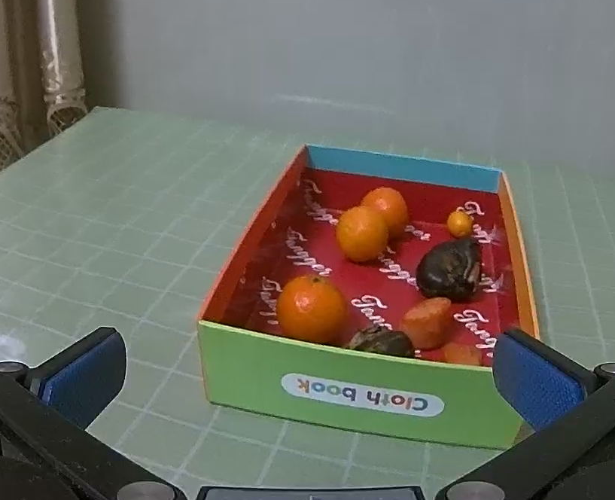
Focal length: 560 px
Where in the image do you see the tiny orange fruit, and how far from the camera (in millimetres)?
(459, 221), 437 mm
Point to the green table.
(49, 236)
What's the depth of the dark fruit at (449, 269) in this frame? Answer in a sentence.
The depth of the dark fruit at (449, 269) is 365 mm.
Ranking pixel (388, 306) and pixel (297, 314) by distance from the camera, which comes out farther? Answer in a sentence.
Of pixel (388, 306) and pixel (297, 314), the one farther from the camera is pixel (388, 306).
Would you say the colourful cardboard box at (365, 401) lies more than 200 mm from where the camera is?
yep
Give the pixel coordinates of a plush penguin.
The camera can't see the plush penguin from here.
